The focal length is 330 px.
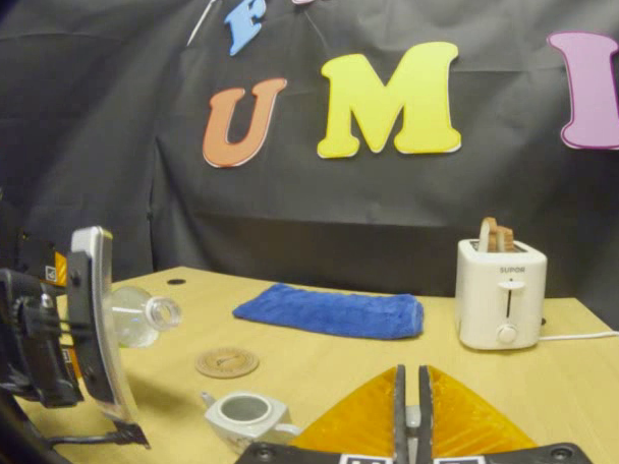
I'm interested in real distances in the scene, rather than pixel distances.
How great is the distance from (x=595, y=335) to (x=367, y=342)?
0.38 meters

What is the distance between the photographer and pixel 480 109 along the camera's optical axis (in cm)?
56.0

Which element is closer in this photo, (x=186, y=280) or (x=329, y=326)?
(x=329, y=326)

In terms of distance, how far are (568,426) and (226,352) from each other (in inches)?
17.99

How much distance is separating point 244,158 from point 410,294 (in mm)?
641

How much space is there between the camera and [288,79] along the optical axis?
2.839ft

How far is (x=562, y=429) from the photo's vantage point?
0.603 ft

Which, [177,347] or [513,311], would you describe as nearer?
[513,311]

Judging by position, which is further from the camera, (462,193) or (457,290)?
(462,193)

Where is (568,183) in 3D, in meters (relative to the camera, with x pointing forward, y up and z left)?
(0.464, 0.108, -0.484)

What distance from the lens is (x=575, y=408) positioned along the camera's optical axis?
0.678 feet

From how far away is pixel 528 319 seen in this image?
0.36 m

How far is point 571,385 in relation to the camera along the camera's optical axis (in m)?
0.25

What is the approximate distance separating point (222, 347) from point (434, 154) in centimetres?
58.8

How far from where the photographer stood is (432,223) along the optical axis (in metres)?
0.64

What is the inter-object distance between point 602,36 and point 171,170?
52.66 inches

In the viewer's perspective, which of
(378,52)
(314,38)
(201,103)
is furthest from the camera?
(201,103)

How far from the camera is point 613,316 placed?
0.42 metres

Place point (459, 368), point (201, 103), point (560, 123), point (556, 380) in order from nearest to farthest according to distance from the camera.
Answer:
point (556, 380), point (459, 368), point (560, 123), point (201, 103)

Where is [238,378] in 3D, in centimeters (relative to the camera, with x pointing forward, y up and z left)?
(38.7, -21.4, 10.9)

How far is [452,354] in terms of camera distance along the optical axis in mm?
412

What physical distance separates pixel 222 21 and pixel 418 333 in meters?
1.47

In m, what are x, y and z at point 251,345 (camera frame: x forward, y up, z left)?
(0.491, -0.202, 0.104)
